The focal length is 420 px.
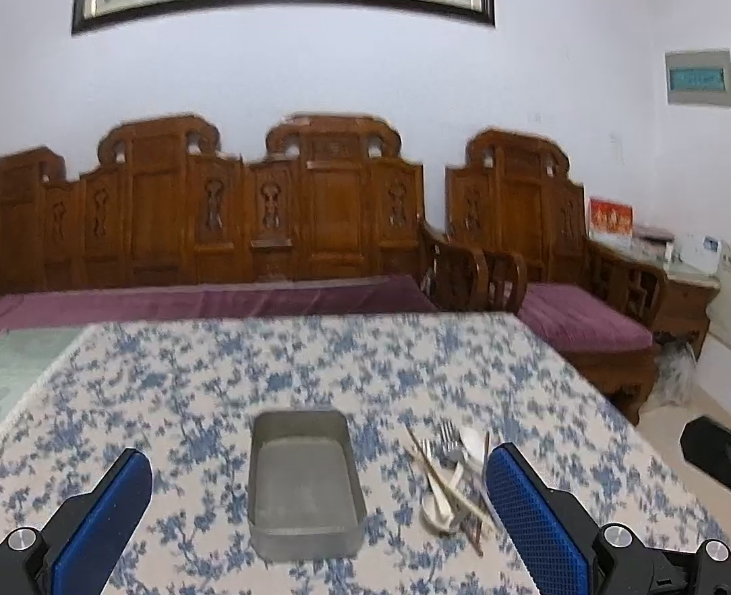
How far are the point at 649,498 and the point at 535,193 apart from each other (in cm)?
149.4

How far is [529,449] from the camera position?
55.4 cm

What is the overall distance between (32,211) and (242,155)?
0.972m

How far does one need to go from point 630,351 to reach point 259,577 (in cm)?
134.5

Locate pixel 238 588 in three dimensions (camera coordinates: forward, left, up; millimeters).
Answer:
(319, 118, -284)

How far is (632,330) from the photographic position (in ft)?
4.063

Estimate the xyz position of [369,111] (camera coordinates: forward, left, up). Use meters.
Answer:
(1.549, -0.032, 0.744)

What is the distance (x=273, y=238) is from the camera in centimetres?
154.1

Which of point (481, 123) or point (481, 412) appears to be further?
point (481, 123)

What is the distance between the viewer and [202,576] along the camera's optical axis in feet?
1.067

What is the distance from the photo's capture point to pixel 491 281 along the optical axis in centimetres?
128.5

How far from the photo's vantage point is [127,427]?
53.2cm

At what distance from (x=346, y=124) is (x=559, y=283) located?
1128mm

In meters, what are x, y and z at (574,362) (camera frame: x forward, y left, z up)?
(1.171, -0.660, -0.187)

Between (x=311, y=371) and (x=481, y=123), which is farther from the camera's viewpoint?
(x=481, y=123)

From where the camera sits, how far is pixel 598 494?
0.459 meters

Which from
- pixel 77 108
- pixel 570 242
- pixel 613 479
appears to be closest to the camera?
pixel 613 479

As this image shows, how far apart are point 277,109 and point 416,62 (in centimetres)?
60.0

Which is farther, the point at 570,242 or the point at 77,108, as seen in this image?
the point at 570,242

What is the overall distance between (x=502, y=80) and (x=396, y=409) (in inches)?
61.80

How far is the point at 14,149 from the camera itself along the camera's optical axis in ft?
4.229

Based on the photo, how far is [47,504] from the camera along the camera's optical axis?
0.356 m

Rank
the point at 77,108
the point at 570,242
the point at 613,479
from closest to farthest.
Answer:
the point at 613,479 < the point at 77,108 < the point at 570,242
